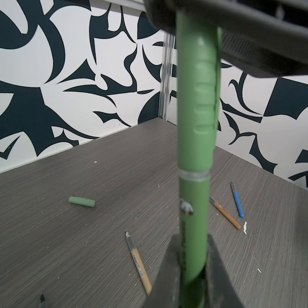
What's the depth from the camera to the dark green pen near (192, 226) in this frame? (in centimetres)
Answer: Approx. 6.1 cm
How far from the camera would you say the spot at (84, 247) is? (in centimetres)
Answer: Approx. 37.0 cm
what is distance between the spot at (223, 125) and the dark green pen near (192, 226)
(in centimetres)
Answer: Approx. 71.6 cm
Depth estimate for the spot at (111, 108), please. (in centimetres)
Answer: Approx. 71.3 cm
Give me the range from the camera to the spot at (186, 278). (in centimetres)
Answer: Approx. 6.9 cm
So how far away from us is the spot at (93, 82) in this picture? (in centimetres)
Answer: Approx. 62.9 cm
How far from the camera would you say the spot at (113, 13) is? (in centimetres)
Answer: Approx. 57.2 cm
